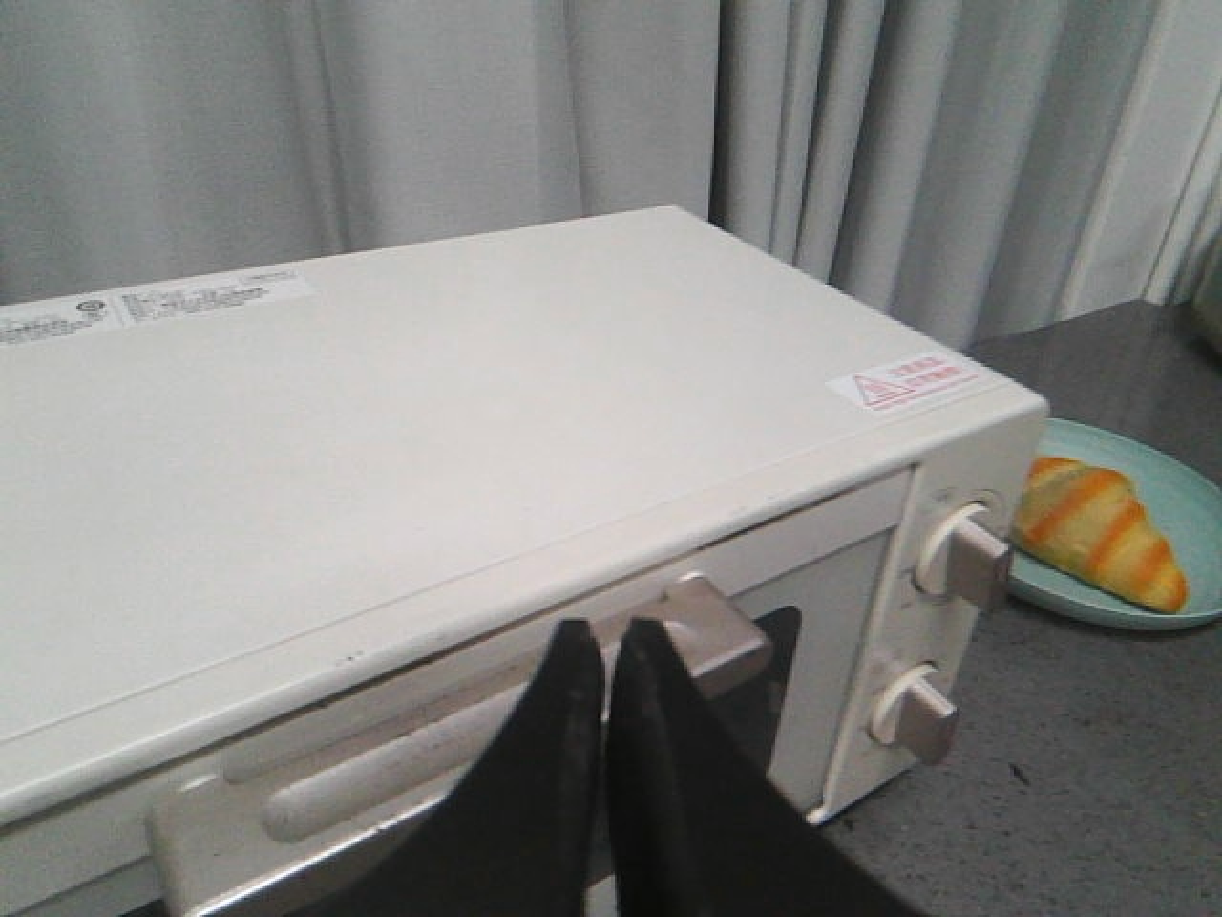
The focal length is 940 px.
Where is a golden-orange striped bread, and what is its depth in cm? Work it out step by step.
Location: (1079, 520)
Opposite edges: (1088, 581), (1130, 483)
Apparent size = √((1130 − 1088)² + (581 − 483)²) = 107 px
Physical size ≈ 6.1 cm
Distance from the camera = focal length × physical size ÷ apparent size = 940 × 6.1 ÷ 107 = 53.6 cm
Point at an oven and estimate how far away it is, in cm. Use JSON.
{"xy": [316, 497], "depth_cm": 23.0}
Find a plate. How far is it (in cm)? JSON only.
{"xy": [1180, 501], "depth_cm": 59.5}
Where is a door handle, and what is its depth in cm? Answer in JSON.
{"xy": [252, 845], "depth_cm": 16.8}
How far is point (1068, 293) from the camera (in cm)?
84.0
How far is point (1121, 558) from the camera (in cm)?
51.9
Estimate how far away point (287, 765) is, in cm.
18.4
